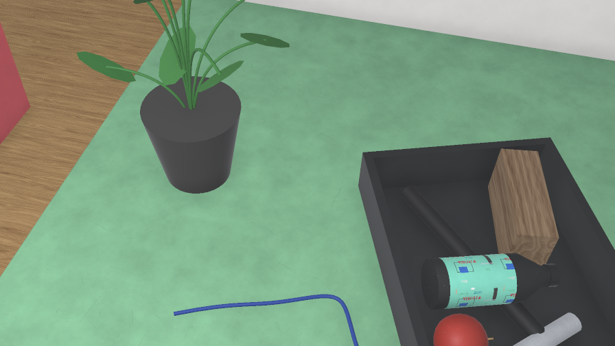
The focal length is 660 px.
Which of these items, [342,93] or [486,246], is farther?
[342,93]

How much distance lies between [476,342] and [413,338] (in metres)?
0.07

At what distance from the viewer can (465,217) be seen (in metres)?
1.01

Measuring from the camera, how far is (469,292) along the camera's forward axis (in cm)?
82.1

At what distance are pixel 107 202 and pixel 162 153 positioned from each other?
12.9cm

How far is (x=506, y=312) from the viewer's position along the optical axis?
0.88 meters

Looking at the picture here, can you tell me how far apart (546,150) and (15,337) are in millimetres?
803

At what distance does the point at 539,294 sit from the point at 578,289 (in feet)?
0.20

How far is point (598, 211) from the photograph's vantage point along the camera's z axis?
40.49 inches

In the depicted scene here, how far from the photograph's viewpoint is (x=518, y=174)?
3.137 feet

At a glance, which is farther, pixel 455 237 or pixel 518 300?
pixel 455 237

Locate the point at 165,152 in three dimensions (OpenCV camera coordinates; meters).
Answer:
(-0.204, -0.030, 0.948)

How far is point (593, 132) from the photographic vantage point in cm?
115.4

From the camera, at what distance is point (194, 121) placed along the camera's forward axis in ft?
3.10

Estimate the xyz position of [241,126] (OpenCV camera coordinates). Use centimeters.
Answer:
(-11.4, -8.0, 113.4)

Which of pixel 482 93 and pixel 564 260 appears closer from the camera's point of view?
pixel 564 260

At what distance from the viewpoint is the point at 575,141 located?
3.729 ft
